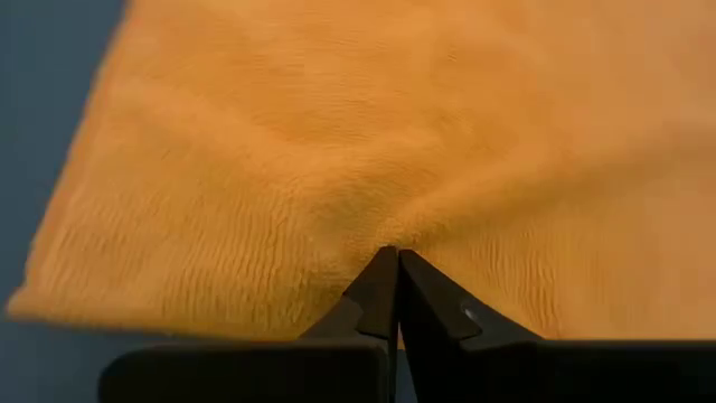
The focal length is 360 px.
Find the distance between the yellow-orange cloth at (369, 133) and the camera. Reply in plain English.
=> From where the picture was taken, the yellow-orange cloth at (369, 133) is about 12.3 cm away.
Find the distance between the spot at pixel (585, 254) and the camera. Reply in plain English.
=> From where the picture was taken, the spot at pixel (585, 254) is about 12.6 cm away.
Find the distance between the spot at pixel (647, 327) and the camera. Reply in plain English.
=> From where the picture was taken, the spot at pixel (647, 327) is about 12.3 cm away.
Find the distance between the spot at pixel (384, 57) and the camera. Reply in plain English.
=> From where the picture was taken, the spot at pixel (384, 57) is about 13.3 cm away.
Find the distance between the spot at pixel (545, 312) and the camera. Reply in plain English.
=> From where the picture was taken, the spot at pixel (545, 312) is about 11.8 cm away.
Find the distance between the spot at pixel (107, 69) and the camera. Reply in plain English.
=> From where the picture was taken, the spot at pixel (107, 69) is about 11.6 cm away.
